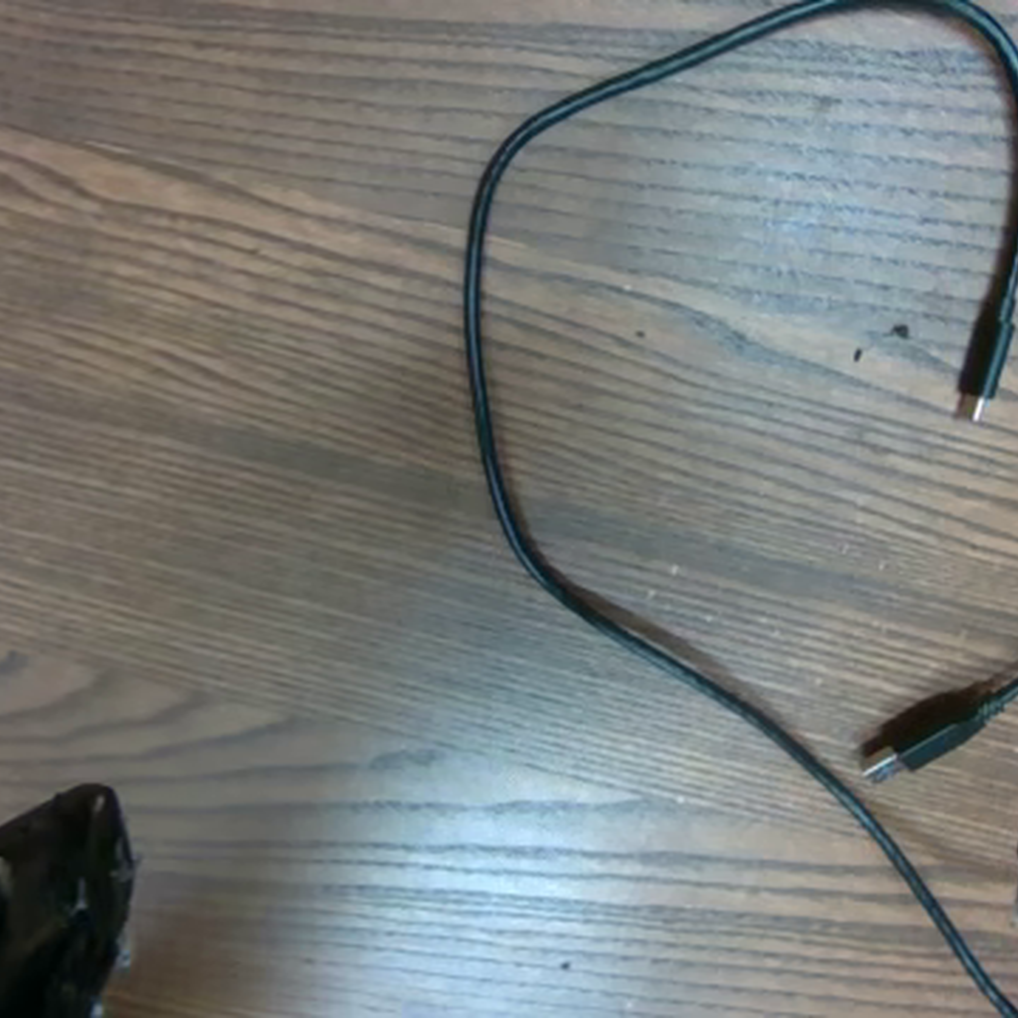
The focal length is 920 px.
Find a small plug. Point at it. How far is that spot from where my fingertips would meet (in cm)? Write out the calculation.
Where the fingertips would meet: pixel (577, 836), depth ≈ 9.5 cm
Small plug: pixel (937, 725), depth ≈ 29.6 cm
Forward = object depth - fingertip depth = 29.6 - 9.5 = 20.1 cm
Right of the fingertips ≈ 11.4 cm
Down from the fingertips ≈ 3.5 cm
Distance = √(forward² + right² + down²) = √(20.1² + 11.4² + 3.5²) = 23.4 cm
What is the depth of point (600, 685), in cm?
30.1
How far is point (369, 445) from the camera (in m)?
0.285
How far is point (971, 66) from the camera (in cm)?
25.6
